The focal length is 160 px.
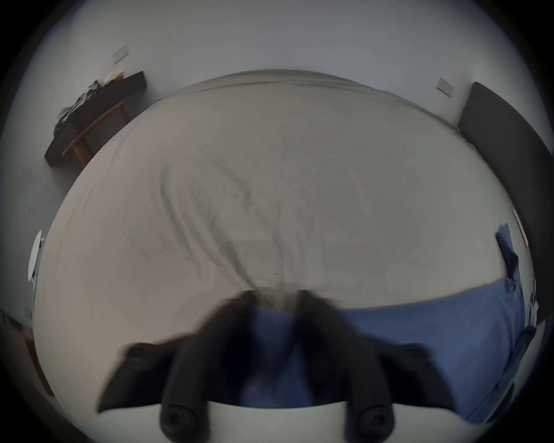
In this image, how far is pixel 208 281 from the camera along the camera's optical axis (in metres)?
0.120

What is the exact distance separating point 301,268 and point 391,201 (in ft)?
0.453

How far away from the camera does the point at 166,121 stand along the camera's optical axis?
12.54 inches

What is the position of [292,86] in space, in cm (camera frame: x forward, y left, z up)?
(44.8, -5.4, 48.2)

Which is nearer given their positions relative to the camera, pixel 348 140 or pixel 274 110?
pixel 348 140

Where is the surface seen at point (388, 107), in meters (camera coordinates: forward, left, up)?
(0.401, -0.398, 0.410)

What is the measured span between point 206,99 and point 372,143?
1.582 ft

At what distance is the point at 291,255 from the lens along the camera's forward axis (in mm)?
133

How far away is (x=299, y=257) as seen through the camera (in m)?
0.131

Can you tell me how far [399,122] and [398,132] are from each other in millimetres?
113

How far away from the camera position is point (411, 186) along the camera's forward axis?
18.2 centimetres

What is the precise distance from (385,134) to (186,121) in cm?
44.2

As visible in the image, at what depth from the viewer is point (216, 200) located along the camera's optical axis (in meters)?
0.164

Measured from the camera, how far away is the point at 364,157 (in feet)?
0.686

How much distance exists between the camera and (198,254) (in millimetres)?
132

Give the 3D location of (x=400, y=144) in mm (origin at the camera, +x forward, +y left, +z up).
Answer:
(246, -250, 157)

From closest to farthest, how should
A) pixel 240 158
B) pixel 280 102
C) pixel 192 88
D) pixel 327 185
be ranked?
pixel 327 185 → pixel 240 158 → pixel 280 102 → pixel 192 88

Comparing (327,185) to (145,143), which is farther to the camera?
(145,143)

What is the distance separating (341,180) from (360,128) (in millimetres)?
186

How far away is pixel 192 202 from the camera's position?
0.162 meters

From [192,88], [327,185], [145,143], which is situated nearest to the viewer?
[327,185]

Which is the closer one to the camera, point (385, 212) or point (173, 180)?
point (385, 212)

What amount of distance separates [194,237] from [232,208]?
0.153 ft
